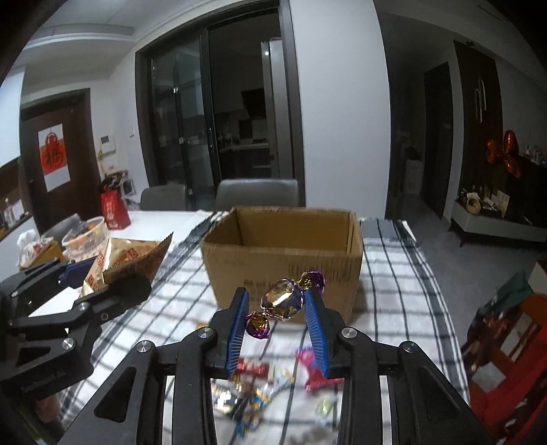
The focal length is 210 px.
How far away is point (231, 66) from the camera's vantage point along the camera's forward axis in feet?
9.192

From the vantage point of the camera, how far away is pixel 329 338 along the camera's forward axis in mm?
76

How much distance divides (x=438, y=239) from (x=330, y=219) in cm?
214.5

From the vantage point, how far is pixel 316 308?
0.096 m

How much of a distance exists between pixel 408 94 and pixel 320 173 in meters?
2.808

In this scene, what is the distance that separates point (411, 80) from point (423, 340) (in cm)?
380.2

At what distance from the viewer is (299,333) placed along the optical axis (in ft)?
1.059

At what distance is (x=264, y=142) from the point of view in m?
3.334

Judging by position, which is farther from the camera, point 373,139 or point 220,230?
point 373,139

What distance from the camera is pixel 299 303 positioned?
0.117 meters

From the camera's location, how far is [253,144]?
3338mm

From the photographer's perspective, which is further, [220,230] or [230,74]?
[230,74]

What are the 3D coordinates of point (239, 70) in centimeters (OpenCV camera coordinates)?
(-65.1, -289.8, 282.1)

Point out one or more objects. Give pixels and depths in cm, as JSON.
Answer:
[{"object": "black-and-white checked cloth", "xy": [393, 274], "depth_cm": 42.0}, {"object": "wrapped candy", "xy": [282, 301], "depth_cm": 11.5}]

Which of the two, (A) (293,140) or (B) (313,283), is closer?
(B) (313,283)

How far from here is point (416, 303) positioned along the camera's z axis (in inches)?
13.14

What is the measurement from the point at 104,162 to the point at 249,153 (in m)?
2.359

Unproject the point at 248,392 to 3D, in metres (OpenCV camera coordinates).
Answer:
(-0.038, 0.209, 0.224)
